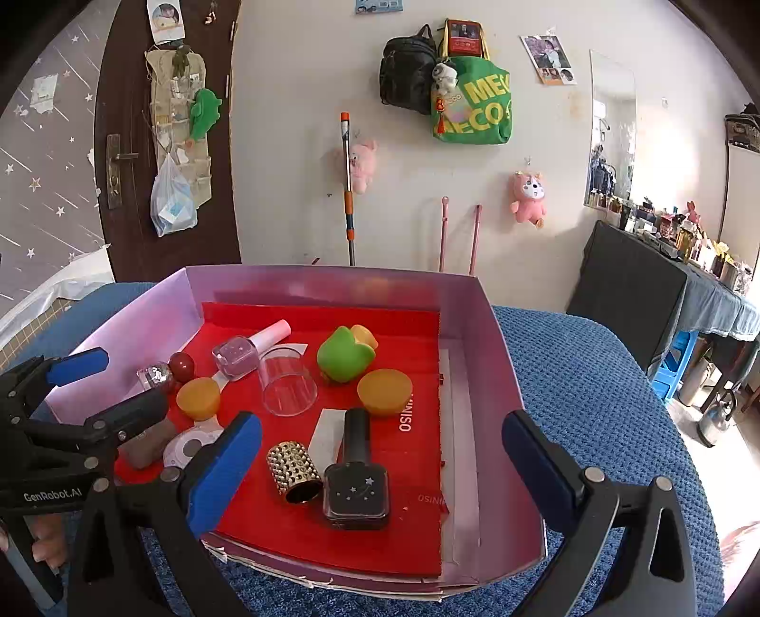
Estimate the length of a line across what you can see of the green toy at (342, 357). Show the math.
Physical size ≈ 3.7 cm
Edge pixels: (326, 375), (358, 340)
Apparent size = sqrt((358 - 326)^2 + (375 - 340)^2) = 47 px
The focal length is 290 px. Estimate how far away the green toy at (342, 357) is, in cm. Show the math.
Depth = focal length * physical size / apparent size = 290 * 3.7 / 47 = 22.8 cm
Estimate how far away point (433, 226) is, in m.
1.25
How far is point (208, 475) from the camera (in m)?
0.07
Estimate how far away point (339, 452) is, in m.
0.17
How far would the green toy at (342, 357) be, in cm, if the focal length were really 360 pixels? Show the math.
Depth = focal length * physical size / apparent size = 360 * 3.7 / 47 = 28.3 cm
